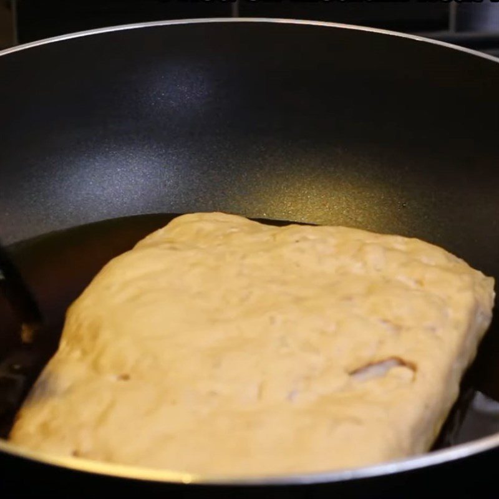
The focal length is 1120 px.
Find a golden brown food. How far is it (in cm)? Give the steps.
Position in the image: (261, 352)
Endpoints: (37, 382), (489, 318)
Size in the image = √((489 - 37)² + (382 - 318)²) = 457 px
Physical size ≈ 17.5 cm
Distance from the camera = focal length × physical size / size in the image = 1120 × 17.5 / 457 = 42.9 cm
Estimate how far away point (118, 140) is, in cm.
56.3
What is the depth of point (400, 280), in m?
0.462
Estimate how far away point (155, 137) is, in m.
0.564
